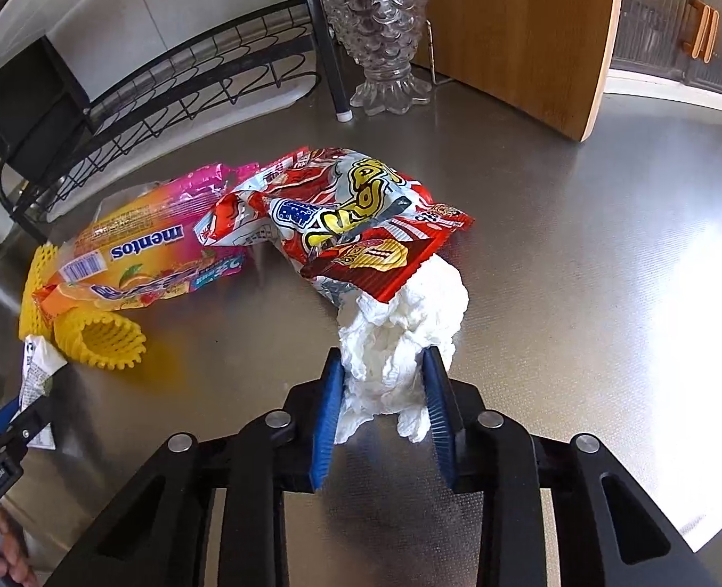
Pixel (538, 196) — depth? (in centimetres) Leave out the unit.
16.0

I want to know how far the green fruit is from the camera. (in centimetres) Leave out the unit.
no green fruit in view

Find the wadded white tissue. Give the pixel, then the depth in centimetres.
(403, 339), 10.6 cm

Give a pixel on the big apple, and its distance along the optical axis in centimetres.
no big apple in view

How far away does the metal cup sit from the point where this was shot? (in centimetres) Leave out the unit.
not in the image

